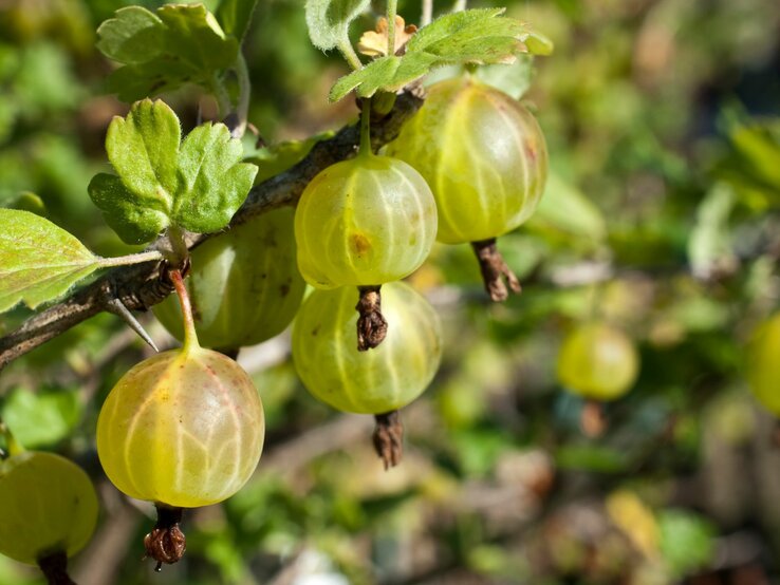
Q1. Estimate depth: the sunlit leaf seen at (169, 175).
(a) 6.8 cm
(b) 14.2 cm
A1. (b) 14.2 cm

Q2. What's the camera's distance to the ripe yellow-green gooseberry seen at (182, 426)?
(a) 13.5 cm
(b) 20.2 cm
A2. (a) 13.5 cm

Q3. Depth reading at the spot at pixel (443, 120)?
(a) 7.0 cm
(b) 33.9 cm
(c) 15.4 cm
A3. (c) 15.4 cm

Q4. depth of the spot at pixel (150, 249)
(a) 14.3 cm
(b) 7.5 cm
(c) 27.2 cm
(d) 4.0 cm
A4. (a) 14.3 cm

